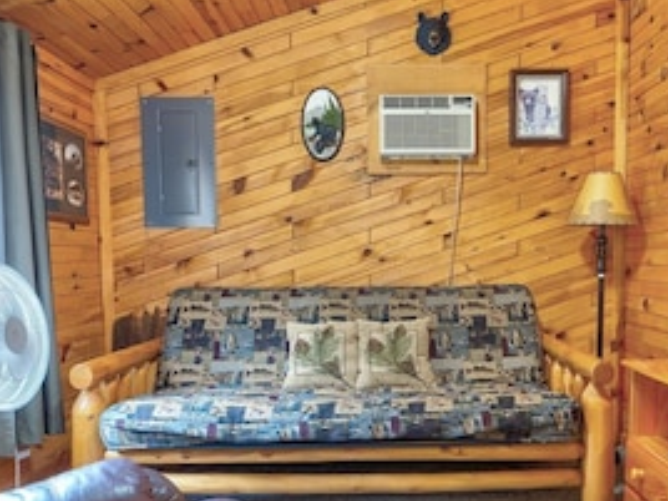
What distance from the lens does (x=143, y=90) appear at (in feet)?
12.1

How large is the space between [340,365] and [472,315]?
747 mm

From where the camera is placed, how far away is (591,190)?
9.91 ft

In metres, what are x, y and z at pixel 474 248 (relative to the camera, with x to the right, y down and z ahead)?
(0.80, 0.00, 3.47)

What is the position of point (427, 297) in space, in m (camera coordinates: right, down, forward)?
(0.51, 0.26, 3.31)

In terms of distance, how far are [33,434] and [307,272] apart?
1551 millimetres

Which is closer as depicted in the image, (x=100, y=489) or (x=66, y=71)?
(x=100, y=489)

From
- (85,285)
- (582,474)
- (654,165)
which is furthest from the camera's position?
(85,285)

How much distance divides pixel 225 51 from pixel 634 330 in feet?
8.68

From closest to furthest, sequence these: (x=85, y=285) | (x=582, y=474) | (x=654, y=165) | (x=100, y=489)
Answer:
(x=100, y=489) < (x=582, y=474) < (x=654, y=165) < (x=85, y=285)

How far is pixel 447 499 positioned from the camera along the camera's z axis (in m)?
2.69

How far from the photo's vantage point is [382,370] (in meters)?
2.99

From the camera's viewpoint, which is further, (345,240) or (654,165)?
(345,240)

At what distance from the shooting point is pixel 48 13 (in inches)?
114

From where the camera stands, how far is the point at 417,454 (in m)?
2.55

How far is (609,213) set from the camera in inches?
116

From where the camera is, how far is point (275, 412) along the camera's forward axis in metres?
2.58

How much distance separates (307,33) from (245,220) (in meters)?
1.07

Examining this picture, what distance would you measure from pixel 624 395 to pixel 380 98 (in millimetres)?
2035

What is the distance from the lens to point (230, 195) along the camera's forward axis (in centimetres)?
362

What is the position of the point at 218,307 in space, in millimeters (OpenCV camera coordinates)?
(-591, 320, 3396)

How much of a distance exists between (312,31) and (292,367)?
6.02 feet

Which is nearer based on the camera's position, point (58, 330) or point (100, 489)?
point (100, 489)
